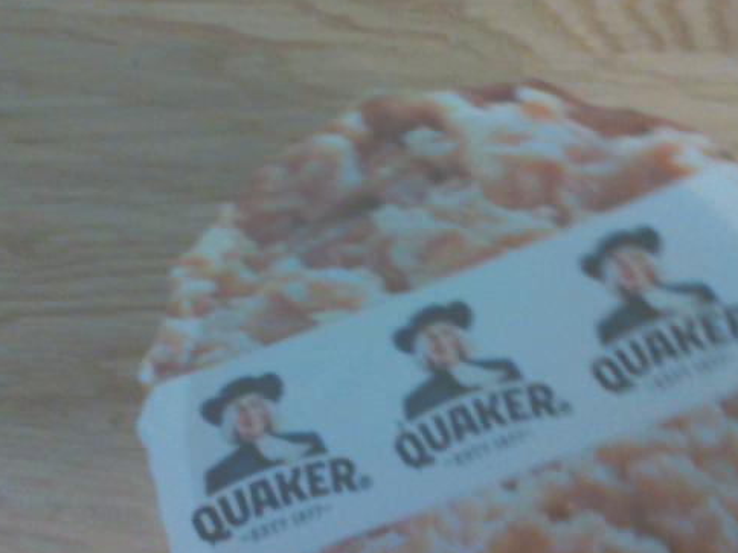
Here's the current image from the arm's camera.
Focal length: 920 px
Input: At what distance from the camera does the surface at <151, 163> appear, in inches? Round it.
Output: 11 inches
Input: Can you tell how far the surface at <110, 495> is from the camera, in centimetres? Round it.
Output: 26 centimetres
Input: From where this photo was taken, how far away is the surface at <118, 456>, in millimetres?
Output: 262 millimetres
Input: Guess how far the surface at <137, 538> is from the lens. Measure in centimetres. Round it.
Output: 26 centimetres
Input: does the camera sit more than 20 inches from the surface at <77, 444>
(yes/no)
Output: no
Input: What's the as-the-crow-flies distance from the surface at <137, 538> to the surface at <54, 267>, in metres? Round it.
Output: 0.08 metres
